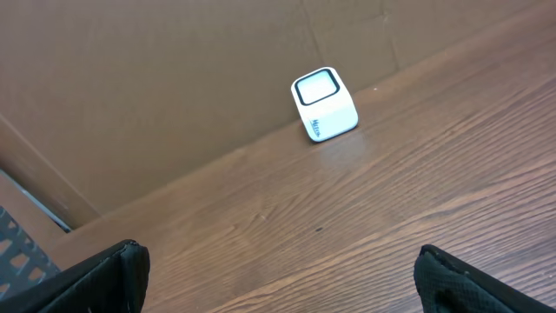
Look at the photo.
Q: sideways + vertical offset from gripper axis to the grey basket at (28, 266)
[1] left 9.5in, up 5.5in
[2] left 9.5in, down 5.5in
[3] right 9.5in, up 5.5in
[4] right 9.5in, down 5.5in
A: 2
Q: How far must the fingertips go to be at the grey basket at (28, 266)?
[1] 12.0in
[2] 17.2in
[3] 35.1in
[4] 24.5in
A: 1
